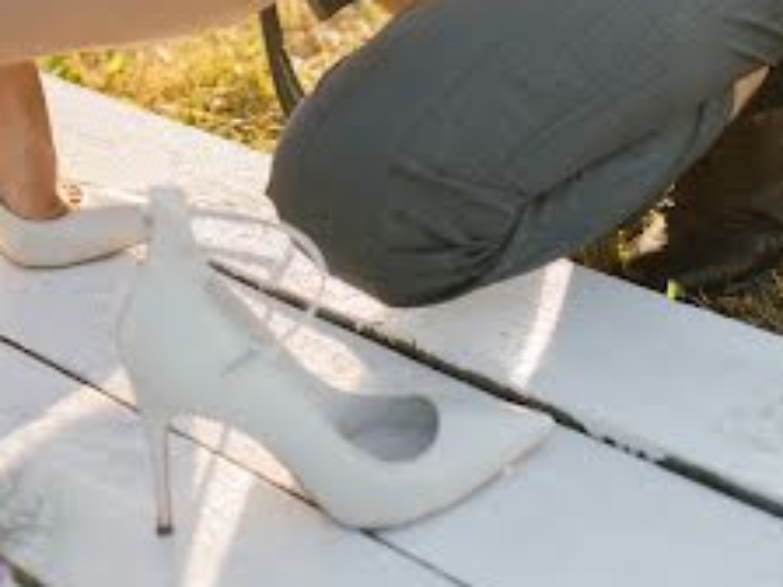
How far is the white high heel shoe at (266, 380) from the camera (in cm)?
152.4
